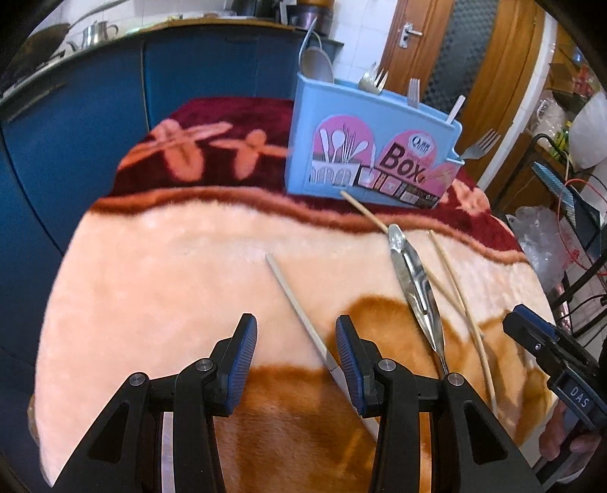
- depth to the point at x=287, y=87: 896 mm
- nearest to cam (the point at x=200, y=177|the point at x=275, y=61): the point at x=200, y=177
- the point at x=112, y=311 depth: 118 mm
